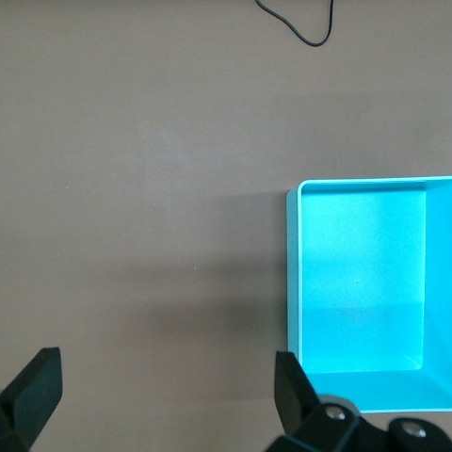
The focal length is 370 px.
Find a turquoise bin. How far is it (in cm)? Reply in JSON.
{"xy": [384, 250], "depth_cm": 57.7}
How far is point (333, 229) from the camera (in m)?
0.58
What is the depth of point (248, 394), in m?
0.60
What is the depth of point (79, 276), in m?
0.59
